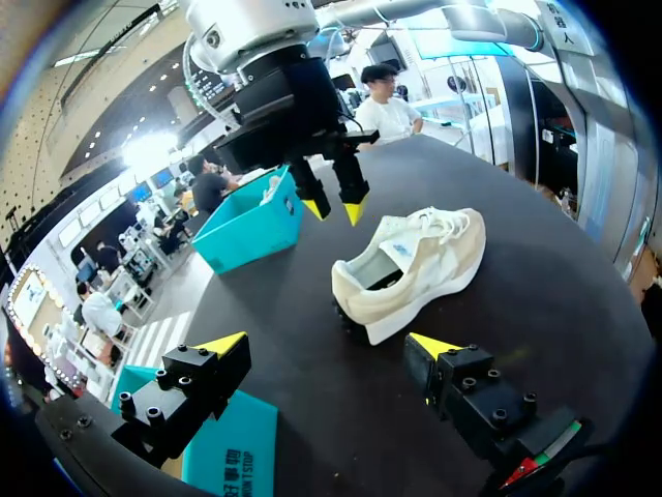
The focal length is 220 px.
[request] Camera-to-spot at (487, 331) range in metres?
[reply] 0.220 m
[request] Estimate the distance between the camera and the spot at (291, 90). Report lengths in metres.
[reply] 0.122 m
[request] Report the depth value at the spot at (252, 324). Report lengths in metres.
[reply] 0.413 m
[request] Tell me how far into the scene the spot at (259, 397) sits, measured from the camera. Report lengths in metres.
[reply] 0.280 m
